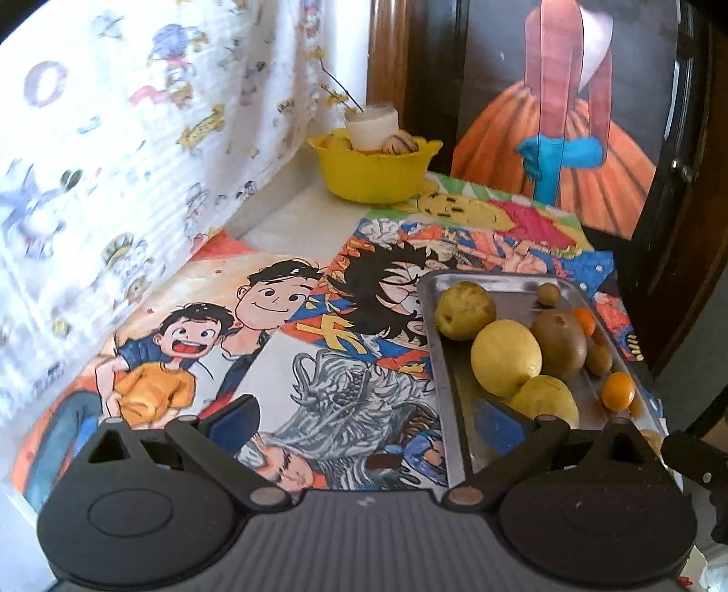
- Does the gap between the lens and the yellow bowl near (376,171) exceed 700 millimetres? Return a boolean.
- False
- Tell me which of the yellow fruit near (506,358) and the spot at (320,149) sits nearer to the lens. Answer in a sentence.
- In the depth comparison of the yellow fruit near (506,358) and the spot at (320,149), the closer one is the yellow fruit near (506,358).
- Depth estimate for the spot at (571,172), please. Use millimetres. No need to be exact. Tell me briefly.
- The depth of the spot at (571,172) is 713 millimetres.
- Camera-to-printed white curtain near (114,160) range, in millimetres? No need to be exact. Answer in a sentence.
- The distance between the camera and the printed white curtain near (114,160) comes out to 179 millimetres.
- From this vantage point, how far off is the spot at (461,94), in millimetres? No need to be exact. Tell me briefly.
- The camera depth at the spot at (461,94) is 672 millimetres.
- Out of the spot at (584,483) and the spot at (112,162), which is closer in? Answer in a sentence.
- The spot at (584,483) and the spot at (112,162) differ in depth, and the closer of them is the spot at (584,483).
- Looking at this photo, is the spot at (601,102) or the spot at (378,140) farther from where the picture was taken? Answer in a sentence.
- Between the spot at (601,102) and the spot at (378,140), the more distant from the lens is the spot at (601,102).
